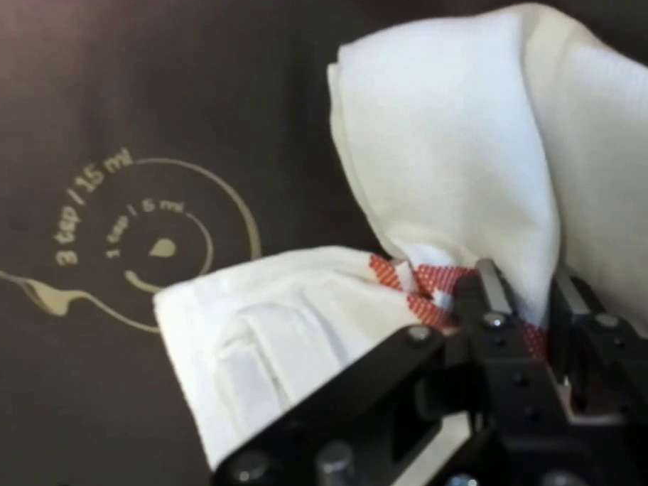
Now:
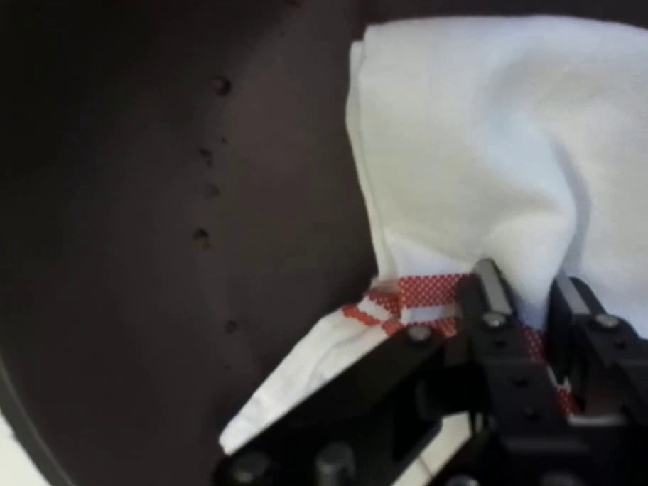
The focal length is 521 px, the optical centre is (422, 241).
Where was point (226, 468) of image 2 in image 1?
on the gripper
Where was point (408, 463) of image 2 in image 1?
on the gripper
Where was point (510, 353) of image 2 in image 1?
on the gripper
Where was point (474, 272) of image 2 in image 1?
moved
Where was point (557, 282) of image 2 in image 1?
moved
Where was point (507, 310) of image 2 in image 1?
on the gripper
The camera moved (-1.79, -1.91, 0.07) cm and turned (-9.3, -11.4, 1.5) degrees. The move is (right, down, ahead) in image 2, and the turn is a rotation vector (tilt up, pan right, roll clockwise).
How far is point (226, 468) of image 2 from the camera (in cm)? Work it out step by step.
Match in image 1: it moves with the camera, so can't triangulate
Depth by eye ~ 8.2 cm
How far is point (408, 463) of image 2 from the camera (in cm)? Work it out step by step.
Match in image 1: it moves with the camera, so can't triangulate
Depth by eye ~ 11.5 cm
